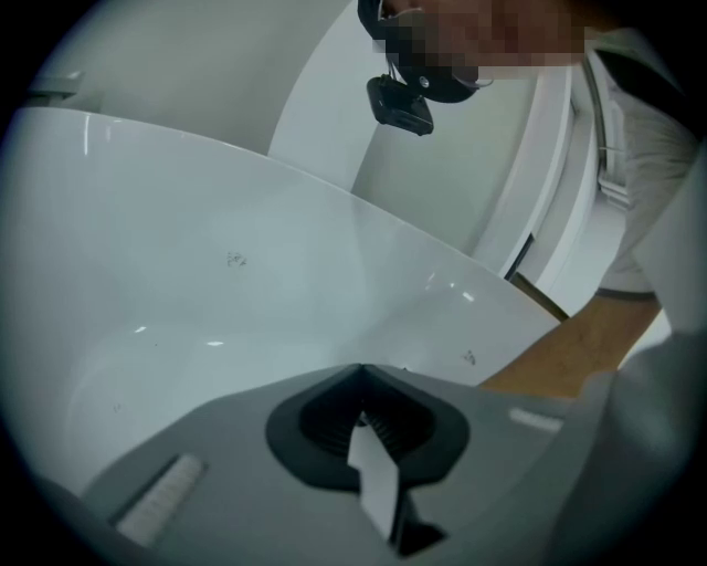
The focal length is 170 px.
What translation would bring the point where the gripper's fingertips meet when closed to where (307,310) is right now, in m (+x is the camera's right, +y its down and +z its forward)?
(-0.134, 0.014, 0.301)

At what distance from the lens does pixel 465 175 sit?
59.9cm

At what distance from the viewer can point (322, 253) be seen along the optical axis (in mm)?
367

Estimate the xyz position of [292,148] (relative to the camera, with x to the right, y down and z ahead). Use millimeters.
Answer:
(-136, -284, 280)

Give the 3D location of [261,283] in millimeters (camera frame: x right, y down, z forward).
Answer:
(-214, 0, 342)

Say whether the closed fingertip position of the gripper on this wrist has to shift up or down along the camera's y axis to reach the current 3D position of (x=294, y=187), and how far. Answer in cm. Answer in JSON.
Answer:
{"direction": "up", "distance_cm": 24.3}

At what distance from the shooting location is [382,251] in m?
0.41

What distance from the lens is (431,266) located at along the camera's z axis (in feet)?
1.44

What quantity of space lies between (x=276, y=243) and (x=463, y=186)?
81.6cm

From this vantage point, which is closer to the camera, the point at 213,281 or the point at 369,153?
the point at 213,281

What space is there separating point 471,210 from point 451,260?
0.54m

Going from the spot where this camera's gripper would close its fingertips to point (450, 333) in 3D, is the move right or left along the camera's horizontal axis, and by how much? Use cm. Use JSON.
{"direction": "right", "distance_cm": 27.8}

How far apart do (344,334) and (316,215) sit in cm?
32.8

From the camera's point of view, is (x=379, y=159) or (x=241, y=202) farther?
(x=379, y=159)

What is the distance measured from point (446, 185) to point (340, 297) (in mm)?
658

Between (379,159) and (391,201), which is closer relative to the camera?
(379,159)

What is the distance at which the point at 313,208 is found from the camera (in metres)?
0.32

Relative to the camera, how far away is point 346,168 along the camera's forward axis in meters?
0.34

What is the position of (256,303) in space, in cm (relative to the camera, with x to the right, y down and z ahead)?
(-23.4, 4.6, 35.3)

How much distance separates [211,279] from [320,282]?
9.78 inches

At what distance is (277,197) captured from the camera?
0.943 feet

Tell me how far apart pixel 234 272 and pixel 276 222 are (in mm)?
141

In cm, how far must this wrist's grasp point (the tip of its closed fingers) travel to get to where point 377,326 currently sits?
40.0

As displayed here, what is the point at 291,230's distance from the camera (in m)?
0.32

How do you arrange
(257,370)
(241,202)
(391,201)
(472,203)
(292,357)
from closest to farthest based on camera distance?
1. (241,202)
2. (257,370)
3. (292,357)
4. (391,201)
5. (472,203)

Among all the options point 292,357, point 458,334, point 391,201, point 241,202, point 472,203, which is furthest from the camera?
point 472,203

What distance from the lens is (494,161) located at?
58.5 centimetres
